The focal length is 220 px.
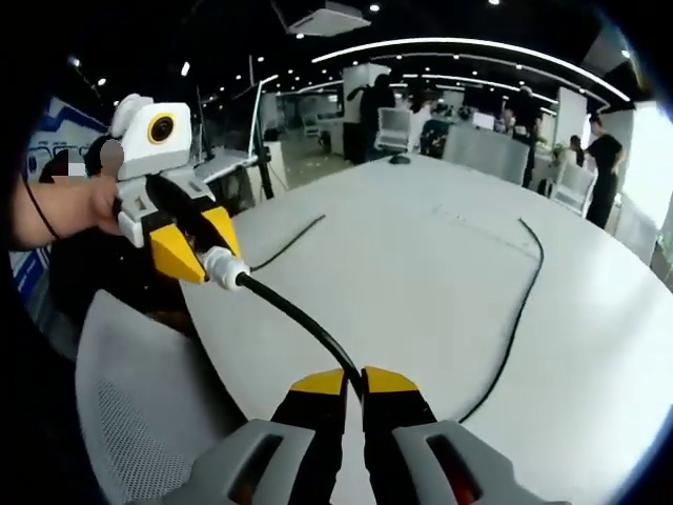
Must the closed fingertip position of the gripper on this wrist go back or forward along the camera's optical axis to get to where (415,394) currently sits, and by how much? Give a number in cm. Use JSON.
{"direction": "back", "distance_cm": 5.2}

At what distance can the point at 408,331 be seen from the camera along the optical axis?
28.5cm

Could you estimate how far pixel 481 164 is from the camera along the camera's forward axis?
88.6cm

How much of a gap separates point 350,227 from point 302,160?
12.871ft

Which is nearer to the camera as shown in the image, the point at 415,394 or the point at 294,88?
the point at 415,394

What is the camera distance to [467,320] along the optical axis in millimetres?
286

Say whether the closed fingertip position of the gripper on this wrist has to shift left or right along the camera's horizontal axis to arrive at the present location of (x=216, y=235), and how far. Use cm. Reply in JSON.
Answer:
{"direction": "left", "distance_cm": 9.8}

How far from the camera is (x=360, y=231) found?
486mm

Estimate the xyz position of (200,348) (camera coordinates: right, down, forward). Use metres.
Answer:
(-0.256, 0.153, 0.307)

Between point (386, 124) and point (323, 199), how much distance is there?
233.4cm

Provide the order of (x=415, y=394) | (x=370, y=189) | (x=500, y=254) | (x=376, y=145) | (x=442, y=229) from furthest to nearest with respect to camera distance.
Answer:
(x=376, y=145) → (x=370, y=189) → (x=442, y=229) → (x=500, y=254) → (x=415, y=394)

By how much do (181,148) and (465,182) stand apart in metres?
0.879

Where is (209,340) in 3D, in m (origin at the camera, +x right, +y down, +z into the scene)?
(-0.212, 0.122, 0.283)

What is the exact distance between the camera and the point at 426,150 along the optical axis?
8.247 ft

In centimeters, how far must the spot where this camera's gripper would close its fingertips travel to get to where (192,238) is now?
15.6

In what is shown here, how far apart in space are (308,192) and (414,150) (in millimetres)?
2366

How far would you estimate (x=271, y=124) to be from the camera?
13.340 ft

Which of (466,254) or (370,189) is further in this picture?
(370,189)

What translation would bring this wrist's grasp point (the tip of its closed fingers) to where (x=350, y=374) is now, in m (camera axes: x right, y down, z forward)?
(-0.002, -0.001, -0.016)

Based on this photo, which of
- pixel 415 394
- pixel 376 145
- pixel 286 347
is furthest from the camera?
pixel 376 145

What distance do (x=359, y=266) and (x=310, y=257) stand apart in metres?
0.098

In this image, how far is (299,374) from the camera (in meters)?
0.247

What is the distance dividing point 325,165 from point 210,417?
3821 millimetres

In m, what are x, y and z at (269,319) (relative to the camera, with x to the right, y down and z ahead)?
(-0.117, 0.087, 0.316)

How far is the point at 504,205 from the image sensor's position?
0.587 m

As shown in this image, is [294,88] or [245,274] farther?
[294,88]

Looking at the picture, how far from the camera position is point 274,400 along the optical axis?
21.8 cm
